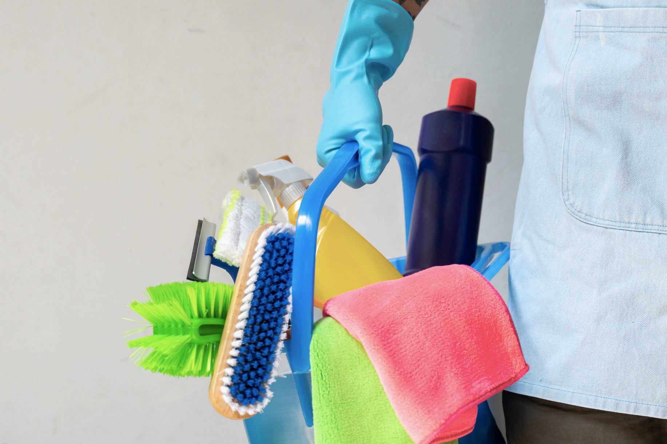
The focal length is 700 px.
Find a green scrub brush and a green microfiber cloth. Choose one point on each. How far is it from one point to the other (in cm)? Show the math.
Green scrub brush: at (181, 327), depth ≈ 63.2 cm
Green microfiber cloth: at (349, 392), depth ≈ 63.7 cm
Offset in the image plane ≈ 16.4 cm
Depth offset = 63.7 − 63.2 = 0.5 cm
Distance = √(offset in the image plane² + depth offset²) = √(16.4² + 0.5²) = 16.4 cm
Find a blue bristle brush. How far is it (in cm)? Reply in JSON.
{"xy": [255, 325], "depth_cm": 63.6}
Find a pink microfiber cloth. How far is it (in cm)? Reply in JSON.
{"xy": [434, 345], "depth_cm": 64.4}
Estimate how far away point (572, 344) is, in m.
0.688
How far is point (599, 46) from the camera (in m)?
0.687
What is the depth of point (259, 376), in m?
0.638
